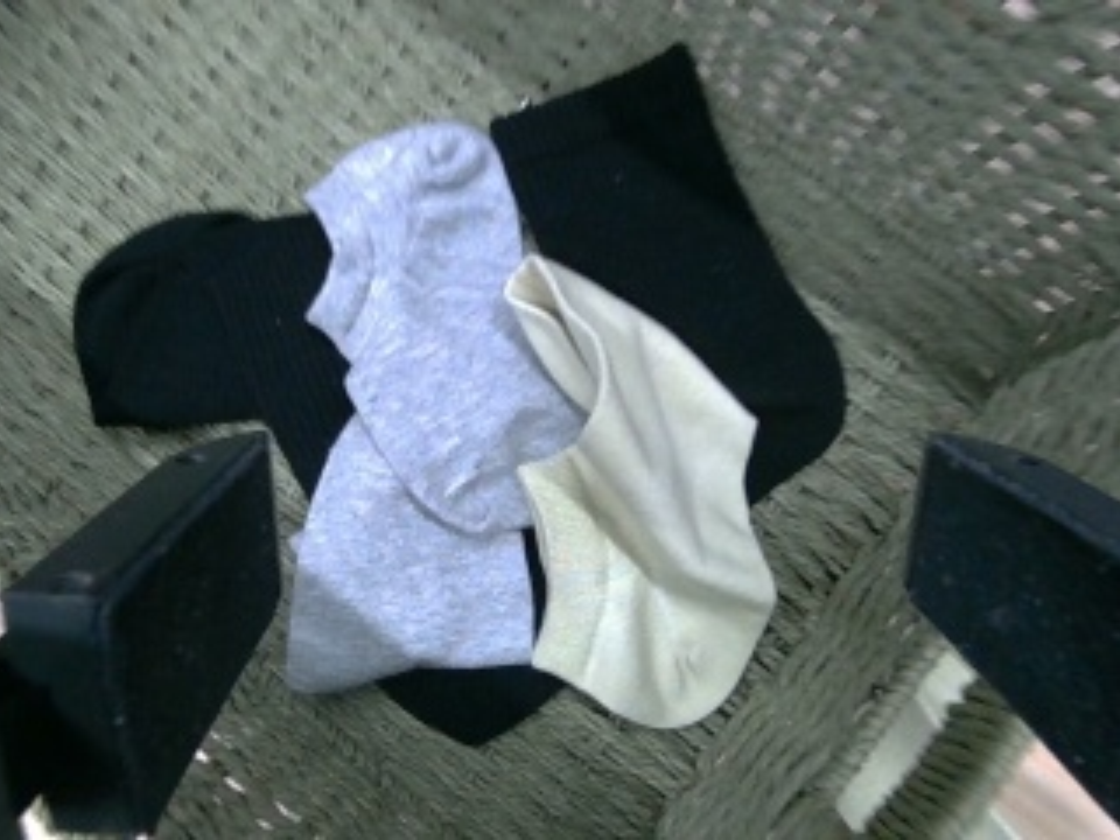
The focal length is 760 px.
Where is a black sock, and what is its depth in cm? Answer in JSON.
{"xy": [635, 204], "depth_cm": 25.7}
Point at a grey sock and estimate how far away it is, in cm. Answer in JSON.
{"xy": [463, 411], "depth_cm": 23.3}
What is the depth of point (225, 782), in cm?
18.0
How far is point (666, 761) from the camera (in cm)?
24.3
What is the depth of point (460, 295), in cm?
24.8
